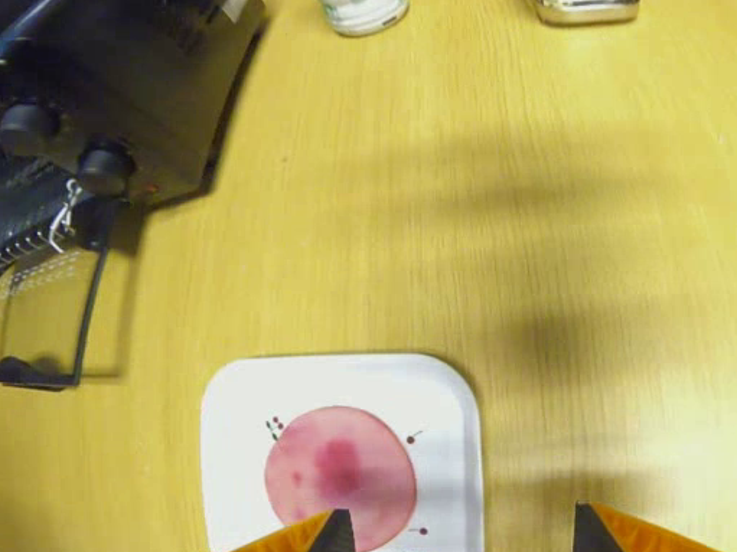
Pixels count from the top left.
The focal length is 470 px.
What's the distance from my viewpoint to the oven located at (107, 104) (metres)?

0.226 m.

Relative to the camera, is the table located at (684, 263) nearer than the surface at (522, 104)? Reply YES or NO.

YES.

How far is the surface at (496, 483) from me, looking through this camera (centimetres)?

18.4 cm.

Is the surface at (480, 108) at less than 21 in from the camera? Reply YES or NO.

YES.

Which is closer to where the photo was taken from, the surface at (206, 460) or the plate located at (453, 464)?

The plate located at (453, 464).

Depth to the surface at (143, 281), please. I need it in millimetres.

330 mm.

